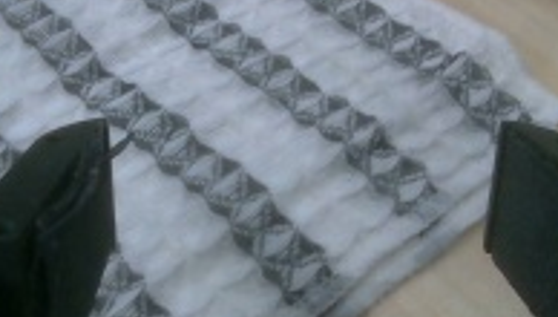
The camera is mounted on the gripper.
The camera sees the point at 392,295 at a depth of 154 mm.
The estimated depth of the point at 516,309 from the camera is 154 mm.
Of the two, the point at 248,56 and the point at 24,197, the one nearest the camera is the point at 24,197.
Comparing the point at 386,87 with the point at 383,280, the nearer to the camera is the point at 383,280.
